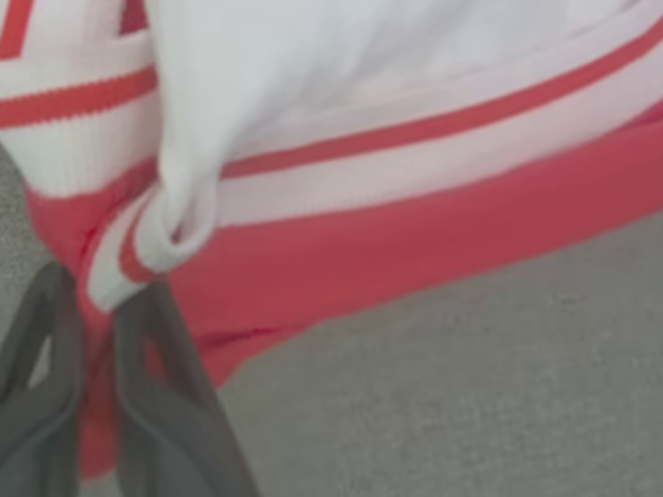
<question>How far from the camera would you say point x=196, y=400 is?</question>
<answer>79 mm.</answer>
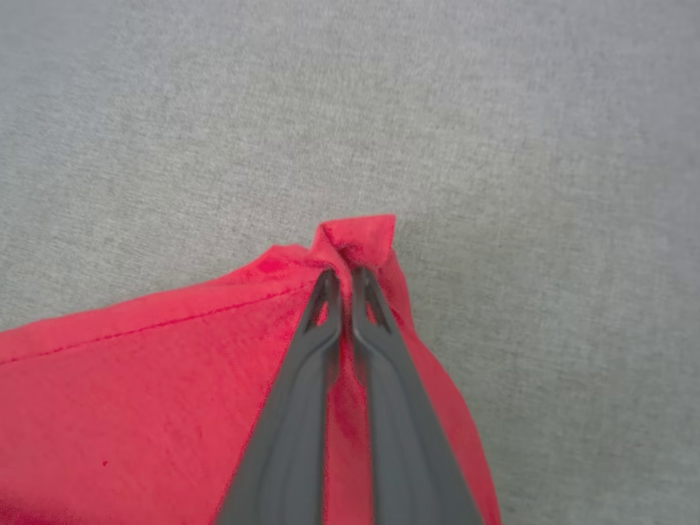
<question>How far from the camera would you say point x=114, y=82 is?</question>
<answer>184 mm.</answer>
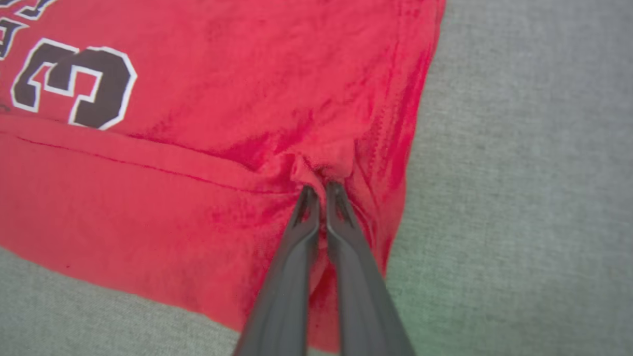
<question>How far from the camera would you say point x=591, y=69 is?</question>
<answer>110 mm.</answer>
